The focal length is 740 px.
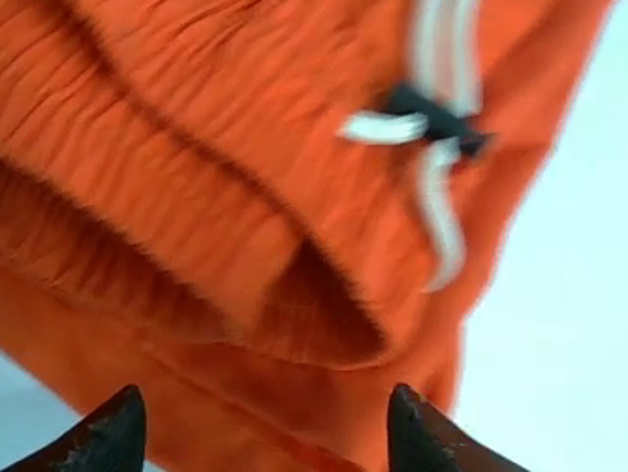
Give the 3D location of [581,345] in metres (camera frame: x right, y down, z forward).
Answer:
(0.089, 0.037, 0.246)

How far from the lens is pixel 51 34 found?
5.20 inches

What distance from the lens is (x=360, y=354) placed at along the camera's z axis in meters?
0.17

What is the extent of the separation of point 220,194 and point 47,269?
0.04 meters

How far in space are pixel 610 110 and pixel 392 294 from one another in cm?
15.4

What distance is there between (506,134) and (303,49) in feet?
0.25

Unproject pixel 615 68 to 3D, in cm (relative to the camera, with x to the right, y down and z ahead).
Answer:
(11.0, -6.0, 28.1)

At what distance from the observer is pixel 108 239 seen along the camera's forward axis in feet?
0.50

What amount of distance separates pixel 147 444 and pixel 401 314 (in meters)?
0.07

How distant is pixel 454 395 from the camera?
0.666 feet

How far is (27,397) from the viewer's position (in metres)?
0.16

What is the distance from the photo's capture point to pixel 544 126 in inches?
8.66

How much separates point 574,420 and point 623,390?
2.6cm

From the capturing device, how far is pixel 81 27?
135 millimetres

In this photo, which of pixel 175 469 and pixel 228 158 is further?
pixel 175 469

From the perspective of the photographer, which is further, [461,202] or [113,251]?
[461,202]

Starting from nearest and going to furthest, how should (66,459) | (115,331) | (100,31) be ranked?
1. (66,459)
2. (100,31)
3. (115,331)

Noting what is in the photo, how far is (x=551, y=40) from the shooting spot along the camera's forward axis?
0.723 ft

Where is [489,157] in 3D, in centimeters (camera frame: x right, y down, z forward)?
(4.8, -2.1, 20.8)

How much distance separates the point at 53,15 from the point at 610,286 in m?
0.20

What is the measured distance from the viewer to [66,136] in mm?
128

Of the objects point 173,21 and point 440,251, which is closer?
point 173,21

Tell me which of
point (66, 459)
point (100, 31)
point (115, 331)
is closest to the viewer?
point (66, 459)
